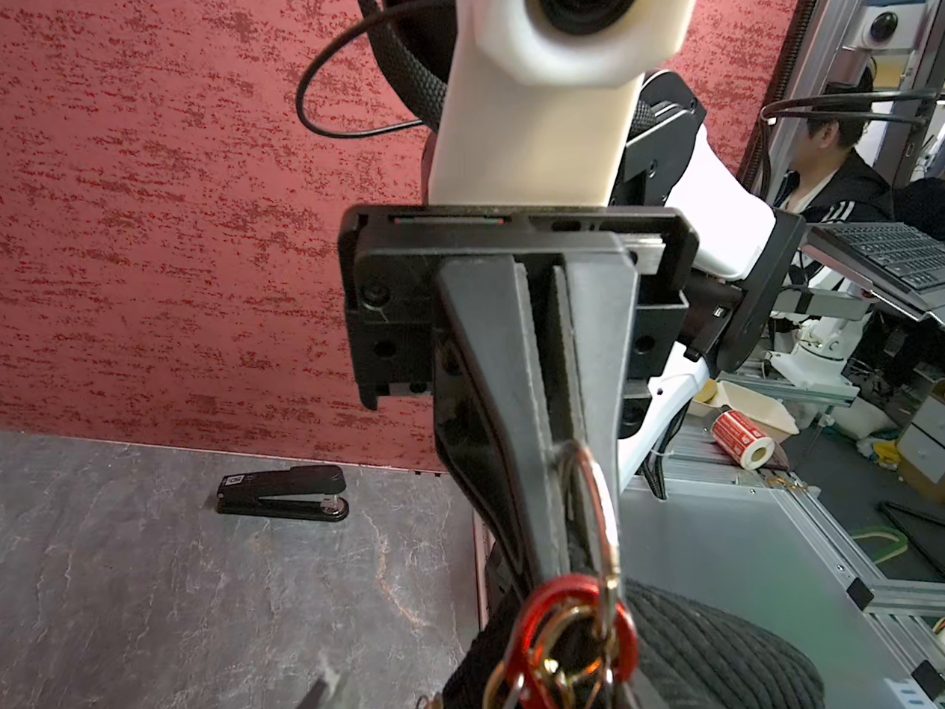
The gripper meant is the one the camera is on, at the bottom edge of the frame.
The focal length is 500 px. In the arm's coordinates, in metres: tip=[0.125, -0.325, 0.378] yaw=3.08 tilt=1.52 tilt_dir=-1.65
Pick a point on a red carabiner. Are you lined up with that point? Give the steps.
Red carabiner: pixel (551, 707)
Going straight down, the gripper lands at: (480, 691)
Offset right in the picture ≈ 0.011 m
Offset up in the picture ≈ -0.006 m
Picture right, in the arm's axes = (cos(yaw), sin(yaw)) = (cos(3.08), sin(3.08)) = (-0.998, 0.062)
Picture up, in the arm's axes = (-sin(yaw), cos(yaw)) = (-0.062, -0.998)
Move = offset right * picture right + offset up * picture up = 0.011 * (-0.998, 0.062) + (-0.006) * (-0.062, -0.998) = (-0.011, 0.007) m
New position = tip + move = (0.125, -0.325) + (-0.011, 0.007) = (0.114, -0.318) m
Length of the move = sqrt((-0.011)^2 + 0.007^2) = 0.013 m
Lined up (within 0.02 m)? 0.013 < 0.02, so yes
